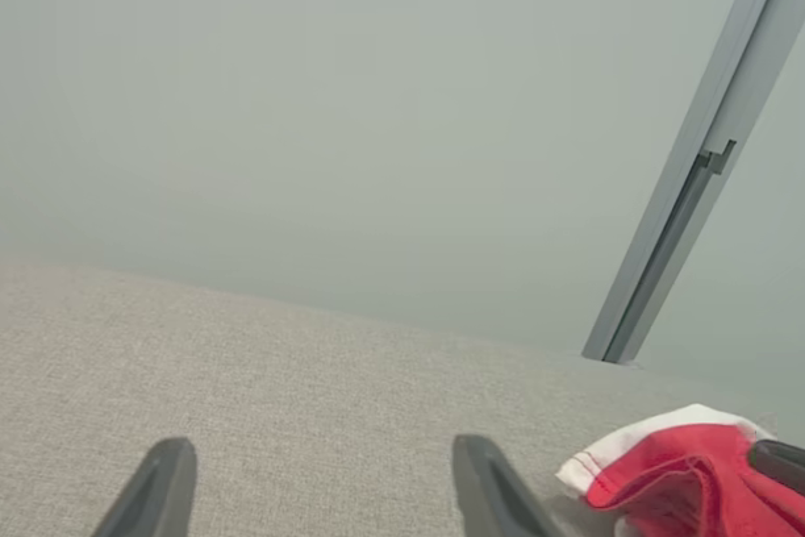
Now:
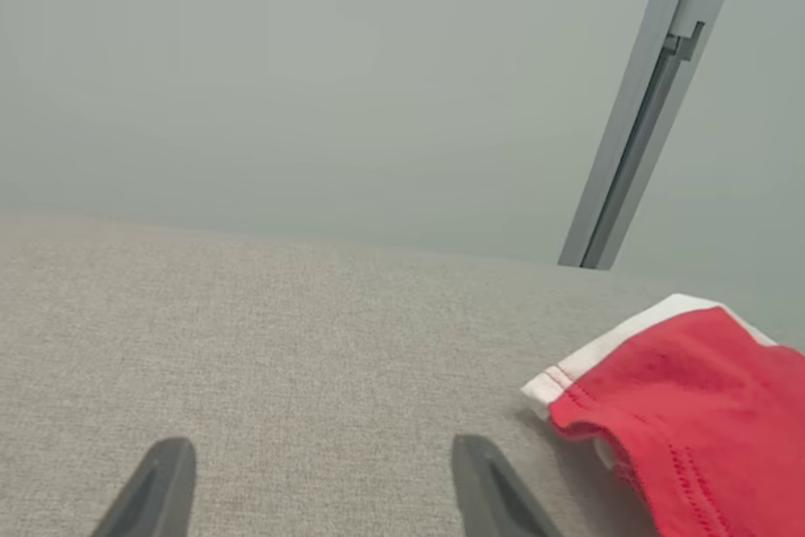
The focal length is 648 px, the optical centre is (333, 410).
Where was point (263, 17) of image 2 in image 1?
[327, 107]
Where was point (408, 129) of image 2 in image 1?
[450, 217]
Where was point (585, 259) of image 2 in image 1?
[608, 354]
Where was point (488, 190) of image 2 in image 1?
[521, 277]
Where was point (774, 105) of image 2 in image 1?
[797, 222]
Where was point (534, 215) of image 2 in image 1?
[563, 304]
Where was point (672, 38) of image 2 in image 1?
[705, 153]
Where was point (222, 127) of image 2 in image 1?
[279, 200]
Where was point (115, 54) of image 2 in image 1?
[188, 128]
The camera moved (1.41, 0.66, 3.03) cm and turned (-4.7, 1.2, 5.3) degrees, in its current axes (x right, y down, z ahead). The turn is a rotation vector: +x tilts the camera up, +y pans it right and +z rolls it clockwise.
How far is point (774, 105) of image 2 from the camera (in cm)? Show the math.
Match in image 1: (797, 222)
Lens distortion: too large to triangulate
Depth ≈ 64.0 cm
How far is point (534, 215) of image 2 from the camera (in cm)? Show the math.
Match in image 1: (563, 304)
Lens distortion: small
Corrected for the turn = (563, 304) rotated by (4.7, -1.2, -5.3) degrees = (539, 229)
Disparity in y = 229 - 215 = 14 px
Pixels from centre = 229 - 410 = -181 px
Depth = (focal length * move down - pixels from centre * move ahead) / disparity = (648 * 0.66 - (-181) * 3.03) / 14 = (427.68 - (-548.43)) / 14 = 976.11 / 14 = 69.7 cm
